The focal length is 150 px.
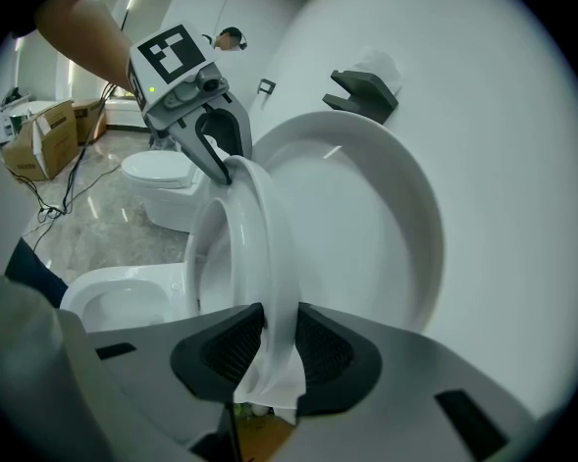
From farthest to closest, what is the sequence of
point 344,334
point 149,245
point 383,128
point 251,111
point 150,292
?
point 251,111 > point 149,245 > point 150,292 > point 383,128 > point 344,334

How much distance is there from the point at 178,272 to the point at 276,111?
1087 mm

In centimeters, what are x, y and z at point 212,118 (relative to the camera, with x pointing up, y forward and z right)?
(15.5, 15.7, -10.3)

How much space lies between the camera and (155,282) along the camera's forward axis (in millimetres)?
356

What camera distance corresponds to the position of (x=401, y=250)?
0.329 ft

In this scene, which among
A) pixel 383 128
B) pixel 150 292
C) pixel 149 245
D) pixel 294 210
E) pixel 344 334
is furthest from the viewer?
pixel 149 245

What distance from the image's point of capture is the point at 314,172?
17.6cm

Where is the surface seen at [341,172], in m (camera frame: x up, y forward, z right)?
(0.063, 0.150, 0.057)

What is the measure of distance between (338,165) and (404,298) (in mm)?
142

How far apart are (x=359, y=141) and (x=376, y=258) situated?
10.9 centimetres

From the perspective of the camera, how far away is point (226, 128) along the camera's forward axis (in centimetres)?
17.2

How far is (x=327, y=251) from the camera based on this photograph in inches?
6.07

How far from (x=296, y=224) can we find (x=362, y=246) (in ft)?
0.287

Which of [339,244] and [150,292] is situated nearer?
[339,244]

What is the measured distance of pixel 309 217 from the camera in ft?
0.578

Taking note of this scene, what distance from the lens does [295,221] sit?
19.1cm

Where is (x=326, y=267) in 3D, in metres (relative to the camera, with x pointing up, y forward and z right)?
(-0.038, 0.153, 0.039)

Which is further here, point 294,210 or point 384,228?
point 294,210

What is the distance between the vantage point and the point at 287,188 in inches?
8.19

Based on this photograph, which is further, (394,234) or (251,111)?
(251,111)

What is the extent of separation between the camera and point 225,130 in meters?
0.174

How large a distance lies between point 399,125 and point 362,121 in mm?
269

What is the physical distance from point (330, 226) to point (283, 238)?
0.073m
